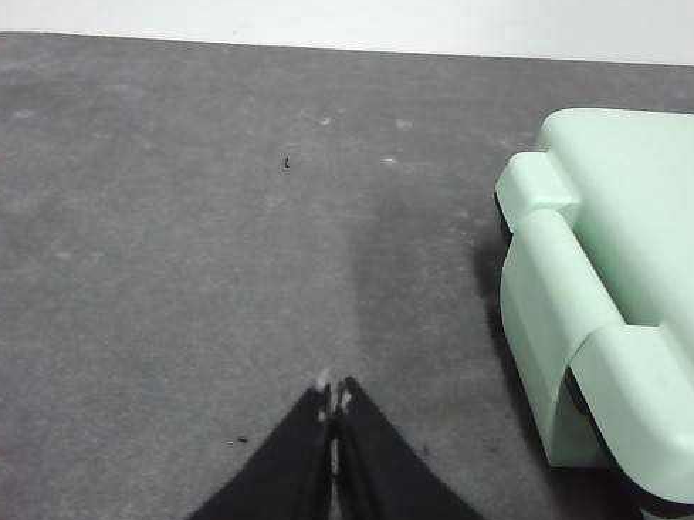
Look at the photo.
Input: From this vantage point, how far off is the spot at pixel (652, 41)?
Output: roughly 0.69 m
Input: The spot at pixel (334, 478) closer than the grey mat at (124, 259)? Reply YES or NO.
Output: YES
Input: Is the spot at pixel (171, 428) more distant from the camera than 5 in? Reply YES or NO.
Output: YES
